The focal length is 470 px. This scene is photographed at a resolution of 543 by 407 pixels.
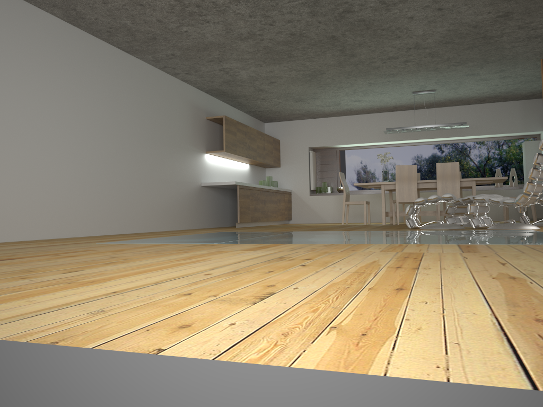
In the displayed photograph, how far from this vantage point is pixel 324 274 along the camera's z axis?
164 cm

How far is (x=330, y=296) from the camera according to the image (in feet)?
3.91

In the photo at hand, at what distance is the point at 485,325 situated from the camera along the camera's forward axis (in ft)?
2.81

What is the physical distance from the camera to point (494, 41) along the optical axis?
6.22m

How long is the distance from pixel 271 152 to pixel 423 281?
930cm

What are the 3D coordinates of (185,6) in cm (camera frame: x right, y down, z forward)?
(-92, -195, 501)

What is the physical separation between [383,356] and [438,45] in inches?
252

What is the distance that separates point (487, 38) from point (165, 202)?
16.5 ft

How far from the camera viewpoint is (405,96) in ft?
29.7

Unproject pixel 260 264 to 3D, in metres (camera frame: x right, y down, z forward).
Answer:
(-0.05, 0.32, 2.02)

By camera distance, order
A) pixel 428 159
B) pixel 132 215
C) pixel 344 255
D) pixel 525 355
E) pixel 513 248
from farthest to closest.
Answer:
pixel 428 159, pixel 132 215, pixel 513 248, pixel 344 255, pixel 525 355

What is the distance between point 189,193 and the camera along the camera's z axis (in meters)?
7.85

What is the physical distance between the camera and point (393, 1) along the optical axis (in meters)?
4.99

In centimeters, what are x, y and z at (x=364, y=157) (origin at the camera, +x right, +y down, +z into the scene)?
(217, -74, 1101)

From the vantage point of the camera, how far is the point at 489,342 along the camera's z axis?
2.45ft

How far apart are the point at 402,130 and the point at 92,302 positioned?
8198 mm

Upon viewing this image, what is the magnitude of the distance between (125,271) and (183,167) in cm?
597

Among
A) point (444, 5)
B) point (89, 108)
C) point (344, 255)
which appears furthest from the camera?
point (89, 108)

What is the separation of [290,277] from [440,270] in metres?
0.56

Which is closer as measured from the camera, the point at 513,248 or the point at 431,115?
the point at 513,248

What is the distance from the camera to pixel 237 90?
27.5ft

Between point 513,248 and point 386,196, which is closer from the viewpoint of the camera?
point 513,248

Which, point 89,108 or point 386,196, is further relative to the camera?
point 386,196
